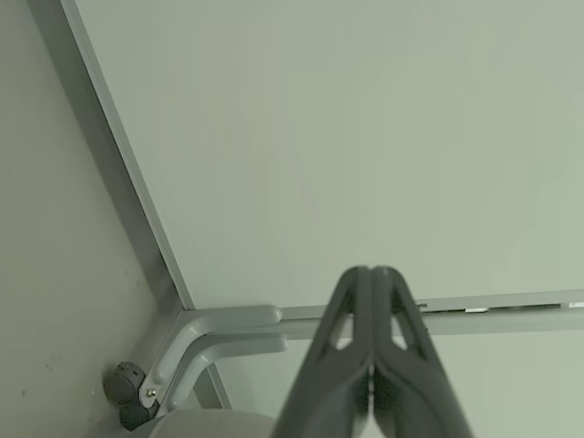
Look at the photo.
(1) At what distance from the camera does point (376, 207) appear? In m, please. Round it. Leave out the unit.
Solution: 0.80
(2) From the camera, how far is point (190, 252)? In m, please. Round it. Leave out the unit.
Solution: 0.91
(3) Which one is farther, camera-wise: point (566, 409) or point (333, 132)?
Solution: point (566, 409)
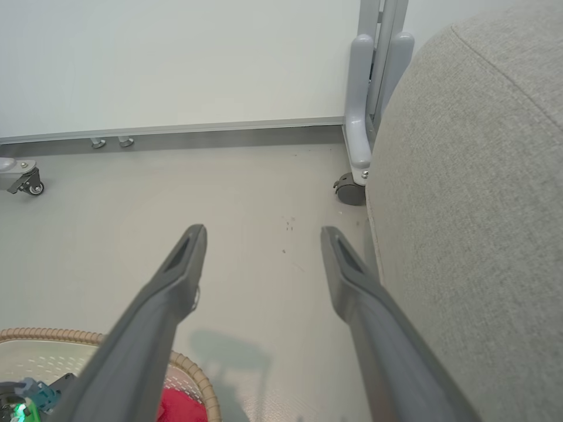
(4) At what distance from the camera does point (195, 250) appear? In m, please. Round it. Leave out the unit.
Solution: 0.09
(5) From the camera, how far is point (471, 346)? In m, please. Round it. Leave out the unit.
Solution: 0.16
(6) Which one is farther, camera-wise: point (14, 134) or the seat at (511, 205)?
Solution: point (14, 134)
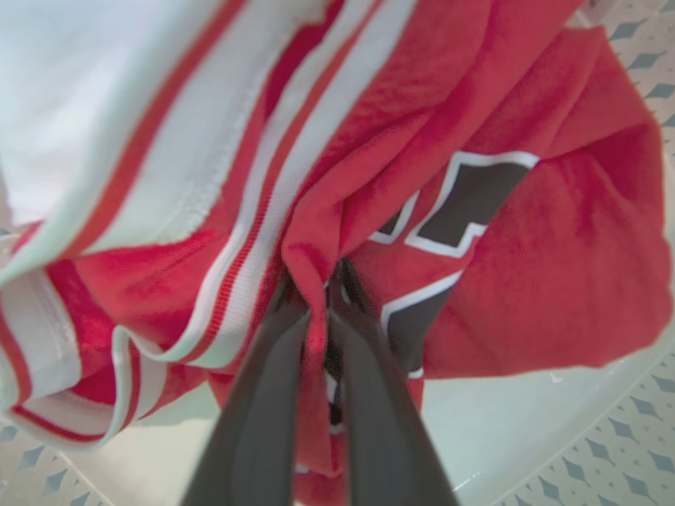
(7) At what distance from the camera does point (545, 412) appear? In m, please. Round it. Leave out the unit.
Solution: 0.17
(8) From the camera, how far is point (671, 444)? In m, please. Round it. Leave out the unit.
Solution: 0.14
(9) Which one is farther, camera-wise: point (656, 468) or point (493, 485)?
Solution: point (493, 485)
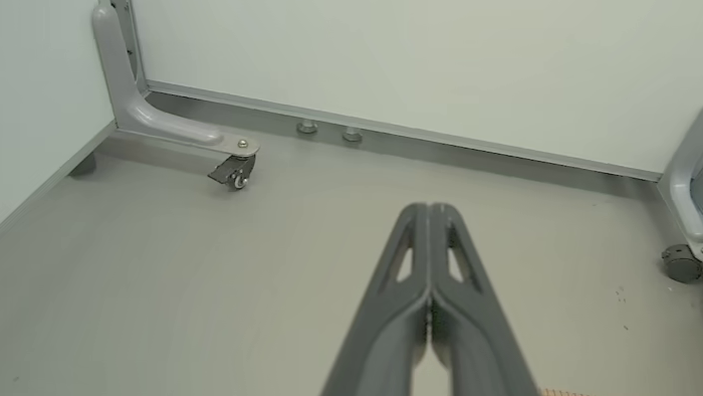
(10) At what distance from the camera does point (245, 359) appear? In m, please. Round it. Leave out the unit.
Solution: 0.60
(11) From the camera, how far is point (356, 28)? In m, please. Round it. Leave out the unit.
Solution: 0.76
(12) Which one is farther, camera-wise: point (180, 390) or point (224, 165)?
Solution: point (224, 165)
